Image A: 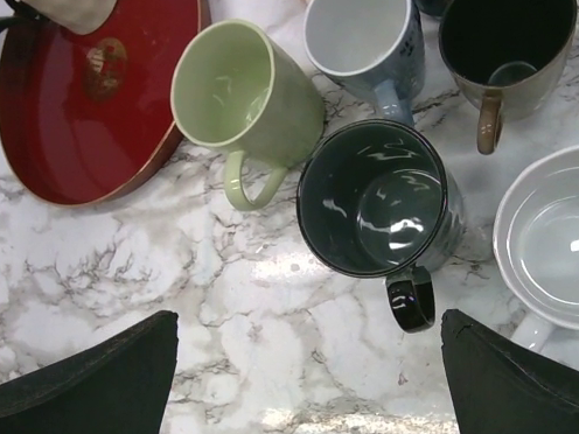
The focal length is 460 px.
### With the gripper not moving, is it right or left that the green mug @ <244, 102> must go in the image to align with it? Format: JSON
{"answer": "right"}

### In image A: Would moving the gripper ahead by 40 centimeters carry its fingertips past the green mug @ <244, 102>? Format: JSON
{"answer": true}

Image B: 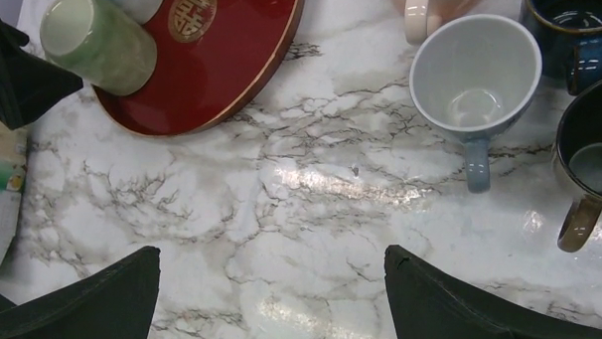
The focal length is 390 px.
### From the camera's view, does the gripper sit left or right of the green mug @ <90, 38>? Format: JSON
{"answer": "right"}

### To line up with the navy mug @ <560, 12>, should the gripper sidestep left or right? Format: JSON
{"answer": "right"}

